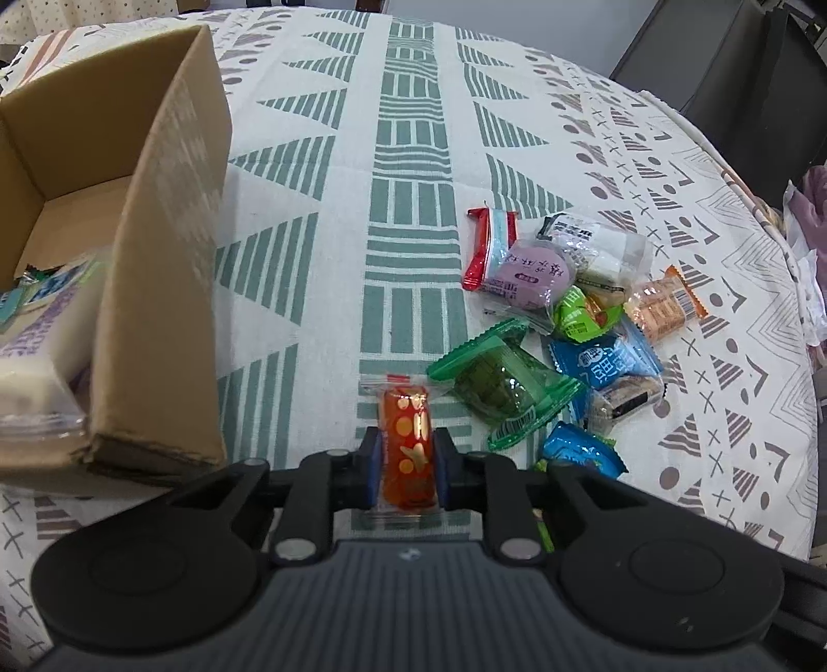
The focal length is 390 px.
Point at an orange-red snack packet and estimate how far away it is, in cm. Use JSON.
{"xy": [409, 414], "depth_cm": 14.2}
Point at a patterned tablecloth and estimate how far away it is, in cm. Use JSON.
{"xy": [336, 155], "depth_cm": 23.8}
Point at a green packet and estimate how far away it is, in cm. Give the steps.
Position in the image: (496, 383)
Endpoints: (472, 339), (543, 425)
Size in pixels = sqrt((543 - 472)**2 + (425 - 339)**2) = 112 px
Real size ~ 5.0 cm
Distance = focal length * real size / size in pixels = 390 * 5.0 / 112 = 17.4 cm
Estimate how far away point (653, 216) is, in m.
0.30
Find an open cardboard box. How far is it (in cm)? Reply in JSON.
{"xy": [155, 259], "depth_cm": 8.9}
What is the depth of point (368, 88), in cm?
28.5
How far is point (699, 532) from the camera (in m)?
0.05
